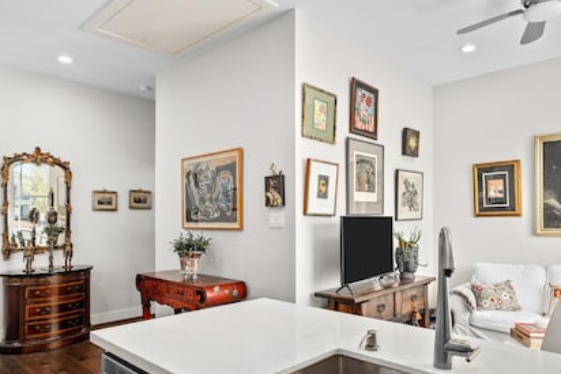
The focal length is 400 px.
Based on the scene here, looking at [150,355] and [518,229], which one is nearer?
[150,355]

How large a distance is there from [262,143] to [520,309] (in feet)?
9.40

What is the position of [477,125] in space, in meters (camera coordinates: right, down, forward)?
(2.21, -0.68, 4.45)

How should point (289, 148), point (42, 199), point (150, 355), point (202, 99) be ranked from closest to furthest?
point (150, 355)
point (289, 148)
point (202, 99)
point (42, 199)

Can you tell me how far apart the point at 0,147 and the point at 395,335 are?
4.45 meters

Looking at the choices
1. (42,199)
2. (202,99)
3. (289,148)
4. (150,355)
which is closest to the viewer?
(150,355)

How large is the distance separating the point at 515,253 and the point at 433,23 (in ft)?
8.13

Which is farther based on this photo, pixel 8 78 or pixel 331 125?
pixel 8 78

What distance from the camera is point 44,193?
14.9 ft

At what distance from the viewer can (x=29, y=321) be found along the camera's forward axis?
12.6 feet

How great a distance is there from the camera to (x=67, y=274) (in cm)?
411

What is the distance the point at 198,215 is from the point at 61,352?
73.2 inches

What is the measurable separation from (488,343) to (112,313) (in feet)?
15.3

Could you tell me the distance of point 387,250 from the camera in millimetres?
3328

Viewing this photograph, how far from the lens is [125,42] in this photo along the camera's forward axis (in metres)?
3.65

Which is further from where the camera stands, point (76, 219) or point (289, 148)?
point (76, 219)

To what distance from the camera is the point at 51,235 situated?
14.3 ft

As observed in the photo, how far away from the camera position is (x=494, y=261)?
420 cm

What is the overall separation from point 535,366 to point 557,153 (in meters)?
3.55

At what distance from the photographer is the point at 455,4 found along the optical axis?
2993 mm

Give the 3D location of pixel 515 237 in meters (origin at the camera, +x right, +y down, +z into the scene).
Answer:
(2.48, 0.53, 4.07)

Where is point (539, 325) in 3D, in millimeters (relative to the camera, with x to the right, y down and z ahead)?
(2100, 1124, 3049)

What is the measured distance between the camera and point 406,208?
4.20 m
